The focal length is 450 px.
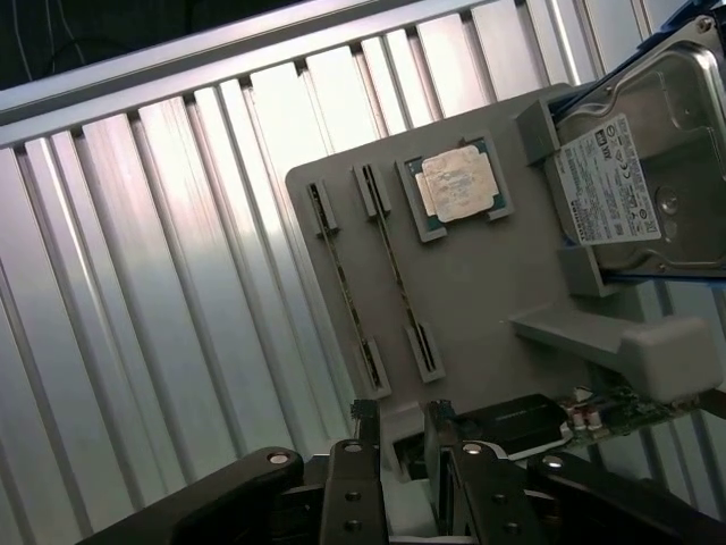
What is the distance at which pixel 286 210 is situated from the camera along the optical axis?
0.307 m

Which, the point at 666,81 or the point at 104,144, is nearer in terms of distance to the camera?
the point at 666,81

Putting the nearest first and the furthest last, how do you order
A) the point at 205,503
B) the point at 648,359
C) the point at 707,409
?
1. the point at 205,503
2. the point at 648,359
3. the point at 707,409

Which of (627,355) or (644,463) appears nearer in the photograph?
(627,355)

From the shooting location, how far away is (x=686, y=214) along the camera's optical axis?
19.0 centimetres

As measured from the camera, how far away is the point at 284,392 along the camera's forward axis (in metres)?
0.309

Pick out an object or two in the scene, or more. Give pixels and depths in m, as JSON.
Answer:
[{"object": "hard drive", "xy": [635, 170], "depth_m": 0.211}]

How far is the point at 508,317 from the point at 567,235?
0.066m

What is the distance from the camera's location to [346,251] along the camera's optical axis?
29.9 centimetres

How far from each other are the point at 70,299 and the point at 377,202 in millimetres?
220

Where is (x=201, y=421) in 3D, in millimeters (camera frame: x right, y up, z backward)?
(-111, -99, -308)

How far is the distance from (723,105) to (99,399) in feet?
1.230

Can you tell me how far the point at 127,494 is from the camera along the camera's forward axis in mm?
308

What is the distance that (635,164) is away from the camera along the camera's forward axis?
21.0cm

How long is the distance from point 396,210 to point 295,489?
0.224 metres

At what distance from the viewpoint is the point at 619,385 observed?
276mm

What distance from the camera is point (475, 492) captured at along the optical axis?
87mm

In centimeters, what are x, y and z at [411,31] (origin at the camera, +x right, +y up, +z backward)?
(3.4, 17.2, -30.9)
